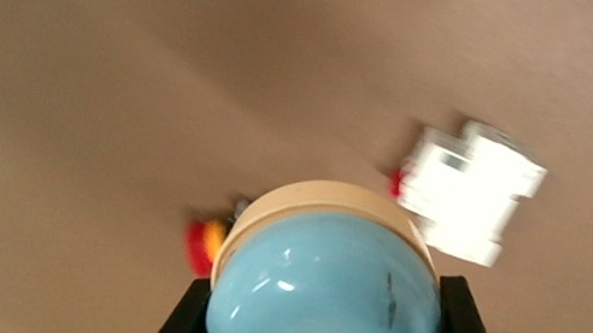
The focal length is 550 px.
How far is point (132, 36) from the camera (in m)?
0.35
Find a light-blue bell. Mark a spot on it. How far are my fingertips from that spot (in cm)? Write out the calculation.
Where the fingertips would meet: pixel (328, 299), depth ≈ 16.4 cm
Light-blue bell: pixel (325, 318), depth ≈ 11.5 cm
Ahead = object depth - fingertip depth = 11.5 - 16.4 = -4.9 cm
Right of the fingertips ≈ 0.2 cm
Down from the fingertips ≈ -1.4 cm
Straight-line distance = √(ahead² + right² + down²) = √((-4.9)² + 0.2² + (-1.4)²) = 5.1 cm
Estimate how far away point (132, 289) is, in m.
0.40
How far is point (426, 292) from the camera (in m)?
0.13
